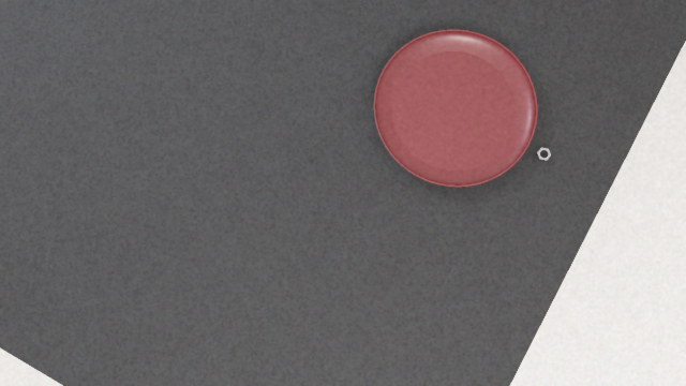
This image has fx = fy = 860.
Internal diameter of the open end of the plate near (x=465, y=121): 21.0 cm
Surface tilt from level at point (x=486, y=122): 0°
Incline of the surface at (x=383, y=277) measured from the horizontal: 0°
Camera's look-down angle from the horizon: 79°
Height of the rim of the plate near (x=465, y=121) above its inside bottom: 1.5 cm
